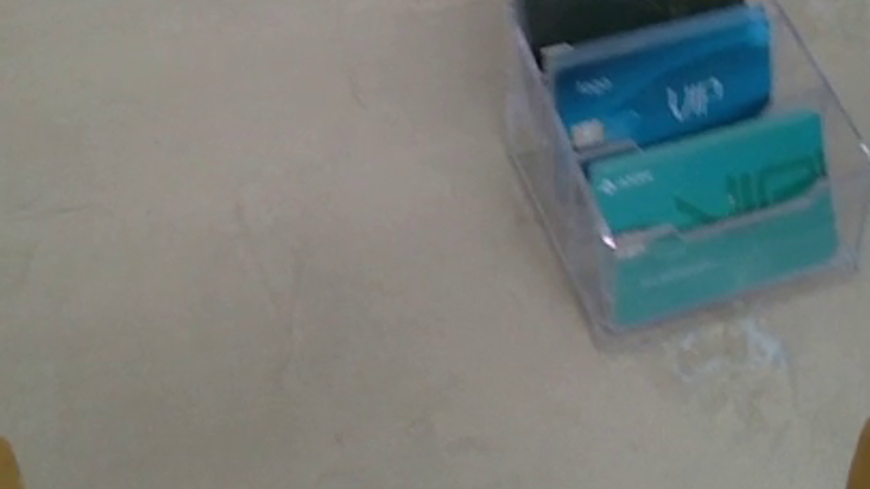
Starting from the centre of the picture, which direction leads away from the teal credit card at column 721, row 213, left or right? left
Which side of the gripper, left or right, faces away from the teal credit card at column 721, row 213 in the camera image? left
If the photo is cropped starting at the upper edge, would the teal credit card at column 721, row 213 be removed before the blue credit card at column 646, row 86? no
